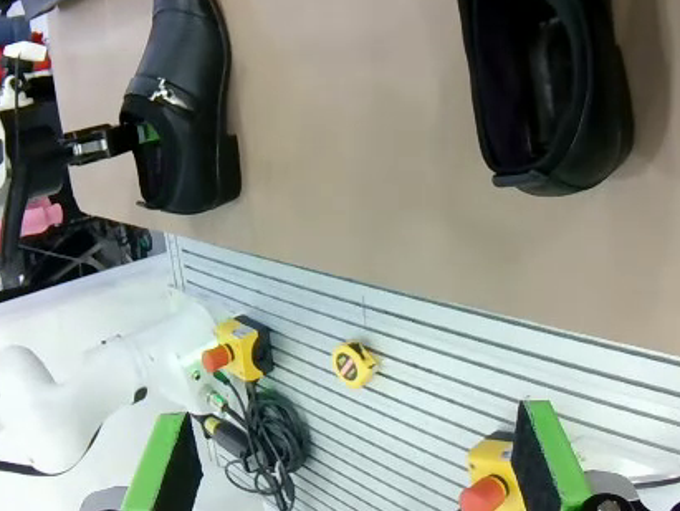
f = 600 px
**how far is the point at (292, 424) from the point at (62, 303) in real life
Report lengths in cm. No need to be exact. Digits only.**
140

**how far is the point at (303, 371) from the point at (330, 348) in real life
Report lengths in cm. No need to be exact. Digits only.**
9

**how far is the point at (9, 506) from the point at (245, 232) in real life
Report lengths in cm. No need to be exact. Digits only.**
152

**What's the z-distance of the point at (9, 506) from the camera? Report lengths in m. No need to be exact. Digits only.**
1.54

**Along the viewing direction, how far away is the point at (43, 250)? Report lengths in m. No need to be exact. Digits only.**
3.20

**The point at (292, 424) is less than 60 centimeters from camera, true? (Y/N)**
N.

